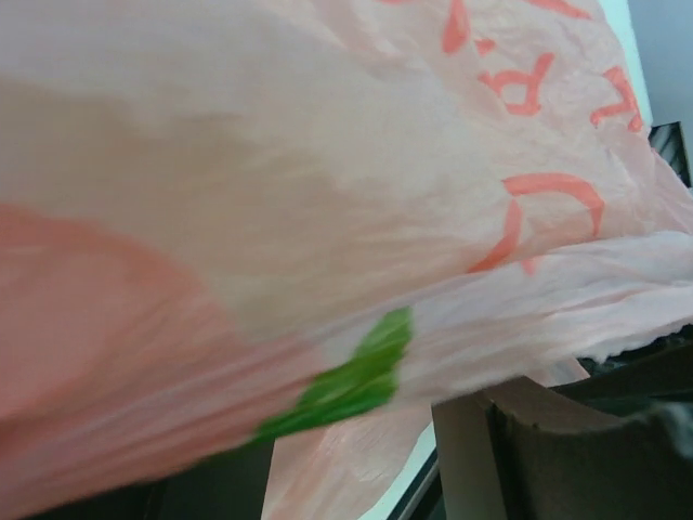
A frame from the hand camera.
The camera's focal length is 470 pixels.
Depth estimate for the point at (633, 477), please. Roughly 3.4 cm from the viewpoint.
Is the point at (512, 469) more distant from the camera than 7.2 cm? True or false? False.
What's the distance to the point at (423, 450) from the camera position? The camera is 30.6 cm from the point at (423, 450).
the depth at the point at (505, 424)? Approximately 6.3 cm.
